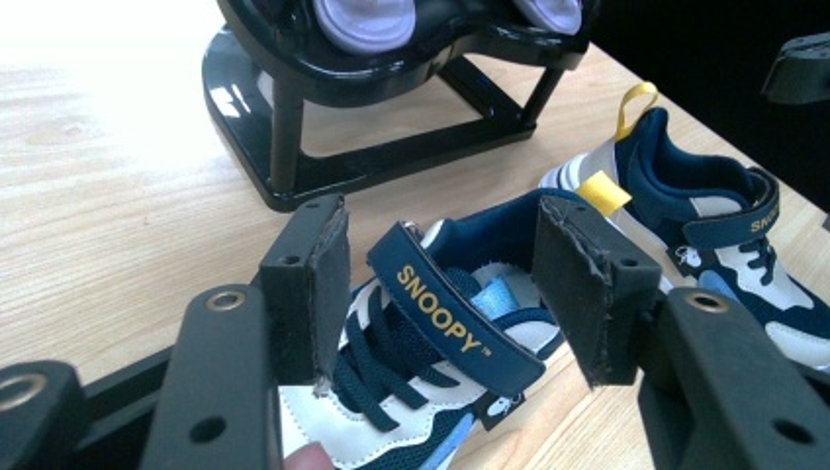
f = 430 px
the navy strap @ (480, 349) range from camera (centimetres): 15.4
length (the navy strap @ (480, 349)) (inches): 3.2
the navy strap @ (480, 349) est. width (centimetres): 2.1
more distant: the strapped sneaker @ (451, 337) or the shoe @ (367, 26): shoe
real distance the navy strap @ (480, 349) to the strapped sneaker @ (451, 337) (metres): 0.011
